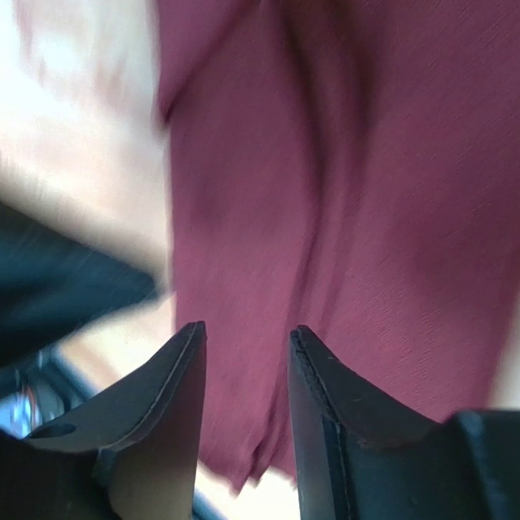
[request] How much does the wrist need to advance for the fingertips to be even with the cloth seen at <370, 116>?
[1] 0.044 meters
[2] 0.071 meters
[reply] [2] 0.071 meters
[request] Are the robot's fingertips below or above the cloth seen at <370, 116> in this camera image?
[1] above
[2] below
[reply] [2] below
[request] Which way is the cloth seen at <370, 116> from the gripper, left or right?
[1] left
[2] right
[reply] [2] right
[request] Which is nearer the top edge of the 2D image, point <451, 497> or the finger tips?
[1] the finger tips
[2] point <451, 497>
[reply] [1] the finger tips
